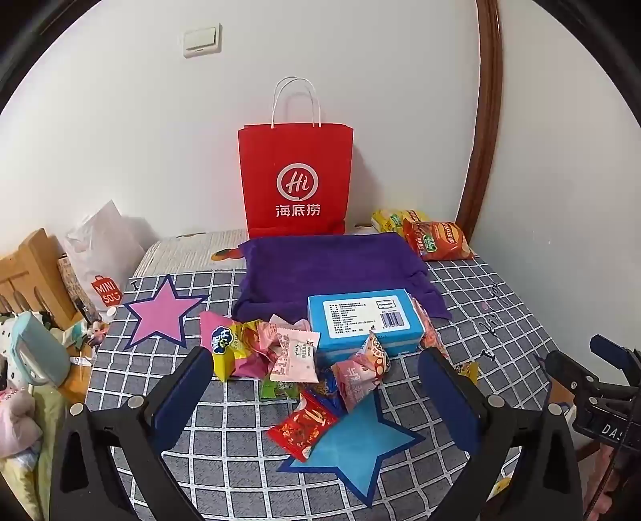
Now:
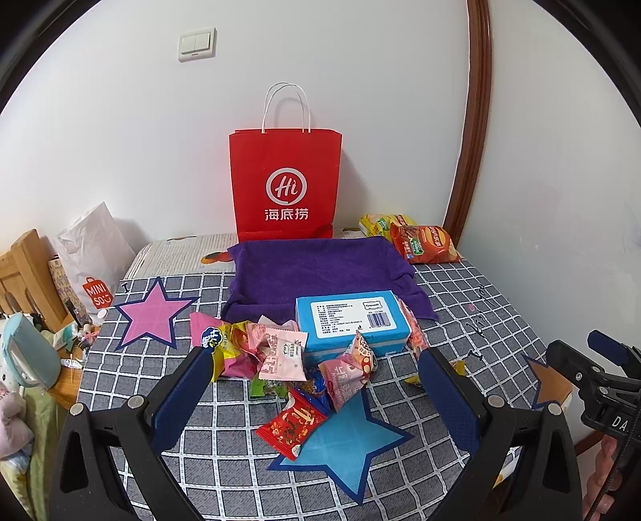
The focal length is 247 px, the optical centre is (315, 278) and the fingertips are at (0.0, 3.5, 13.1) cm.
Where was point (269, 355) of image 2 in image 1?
[281, 356]
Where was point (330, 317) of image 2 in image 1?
[343, 316]
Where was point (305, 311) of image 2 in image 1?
[317, 310]
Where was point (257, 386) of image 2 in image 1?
[268, 388]
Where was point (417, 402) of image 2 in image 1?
[430, 403]
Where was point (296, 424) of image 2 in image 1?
[307, 426]
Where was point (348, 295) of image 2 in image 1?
[361, 294]
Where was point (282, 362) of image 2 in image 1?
[294, 363]
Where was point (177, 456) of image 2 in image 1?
[186, 457]
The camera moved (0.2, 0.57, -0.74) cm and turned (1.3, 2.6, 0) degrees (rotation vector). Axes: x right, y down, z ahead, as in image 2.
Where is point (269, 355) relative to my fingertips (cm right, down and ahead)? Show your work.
In image 1: (281, 356)
Lens distortion: small
Without the rotation = (281, 356) rotated by (-1.3, -2.6, 0) degrees = (269, 363)
Parallax in y = 363 - 355 = 8 px, too small to triangulate
Estimated depth ~ 27.3 cm
Right of the camera ~ -5.3 cm
Down from the camera ~ 8.9 cm
From the fingertips = (right, down, depth) - fingertips = (-5.3, 8.9, 27.3) - (0.0, 3.5, 13.1) = (-5.3, 5.4, 14.2) cm
Between the fingers? no
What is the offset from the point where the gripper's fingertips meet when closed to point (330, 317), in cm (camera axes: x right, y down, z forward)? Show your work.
In image 1: (343, 316)
Lens distortion: small
Without the rotation = (343, 316) rotated by (-1.3, -2.6, 0) degrees = (332, 322)
Parallax in y = 322 - 317 = 5 px, too small to triangulate
Estimated depth ~ 33.6 cm
Right of the camera = (x - centre x) * depth / focal length = (330 - 315) * 33.6 / 247 = 2.0 cm
Down from the camera = (y - centre y) * depth / focal length = (317 - 278) * 33.6 / 247 = 5.3 cm
From the fingertips = (right, down, depth) - fingertips = (2.0, 5.3, 33.6) - (0.0, 3.5, 13.1) = (2.0, 1.8, 20.5) cm
Between the fingers? no
